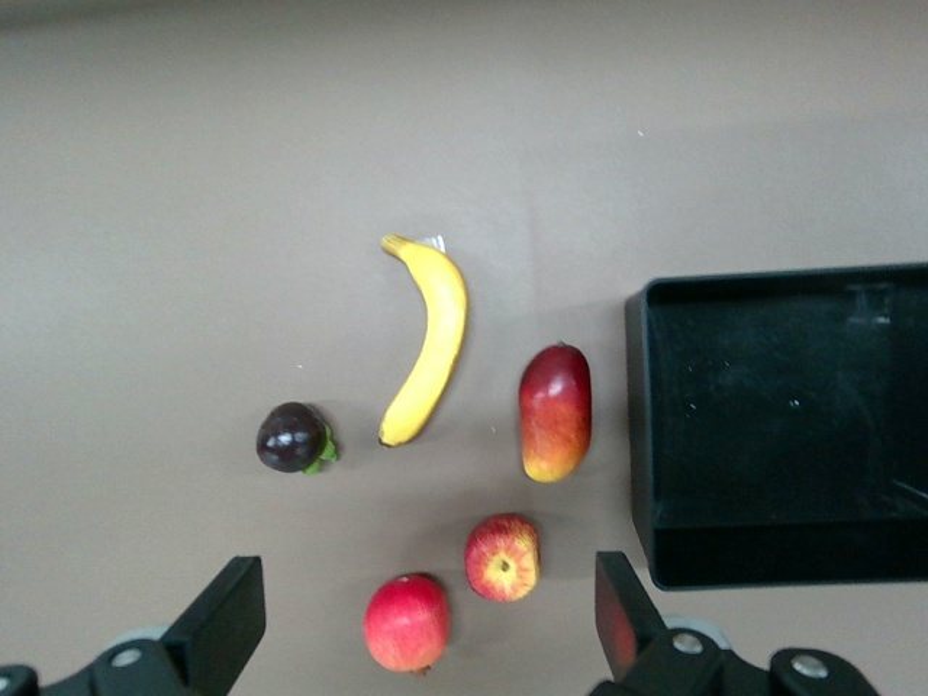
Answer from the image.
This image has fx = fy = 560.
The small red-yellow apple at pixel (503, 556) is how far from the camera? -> 473 mm
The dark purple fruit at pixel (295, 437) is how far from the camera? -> 479 mm
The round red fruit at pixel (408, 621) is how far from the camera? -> 482 mm
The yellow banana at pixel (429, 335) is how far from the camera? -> 491 mm
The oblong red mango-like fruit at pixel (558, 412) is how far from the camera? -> 468 mm
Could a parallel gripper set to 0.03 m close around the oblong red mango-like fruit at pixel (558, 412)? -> No
